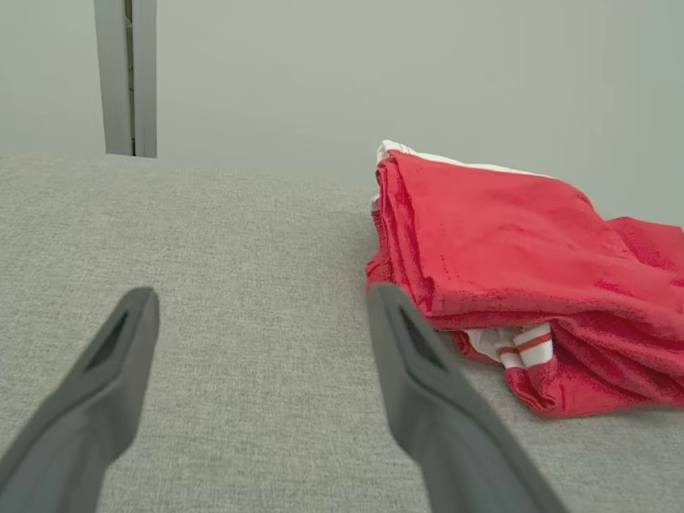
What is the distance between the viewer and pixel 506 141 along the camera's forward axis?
31.16 inches

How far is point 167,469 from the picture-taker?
195 mm

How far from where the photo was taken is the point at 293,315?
0.927ft

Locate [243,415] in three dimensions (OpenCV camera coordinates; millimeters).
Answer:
(-42, 69, 224)

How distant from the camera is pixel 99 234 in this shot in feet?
1.013

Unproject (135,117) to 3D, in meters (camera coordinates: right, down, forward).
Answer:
(-0.290, -0.198, 0.708)

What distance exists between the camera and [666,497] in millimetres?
246

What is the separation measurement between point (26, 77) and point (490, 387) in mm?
698

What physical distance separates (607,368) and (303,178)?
273 millimetres

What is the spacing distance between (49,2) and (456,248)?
0.625m

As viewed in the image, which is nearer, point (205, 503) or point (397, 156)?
point (205, 503)

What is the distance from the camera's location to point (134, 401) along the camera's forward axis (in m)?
0.086

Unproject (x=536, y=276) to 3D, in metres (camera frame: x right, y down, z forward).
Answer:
(0.090, 0.009, 0.268)

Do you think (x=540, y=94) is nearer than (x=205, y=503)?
No

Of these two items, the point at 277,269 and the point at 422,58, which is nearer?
the point at 277,269

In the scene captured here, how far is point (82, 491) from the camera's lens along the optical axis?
0.067 m

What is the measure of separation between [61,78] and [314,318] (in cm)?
59.2

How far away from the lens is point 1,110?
0.669 metres

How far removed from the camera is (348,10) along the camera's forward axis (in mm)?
669

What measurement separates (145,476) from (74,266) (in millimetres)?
139

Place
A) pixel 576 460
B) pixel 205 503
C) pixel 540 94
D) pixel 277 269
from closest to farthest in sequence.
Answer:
pixel 205 503 < pixel 576 460 < pixel 277 269 < pixel 540 94

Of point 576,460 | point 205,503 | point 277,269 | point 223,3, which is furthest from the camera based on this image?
point 223,3

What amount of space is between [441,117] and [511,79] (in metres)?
0.097
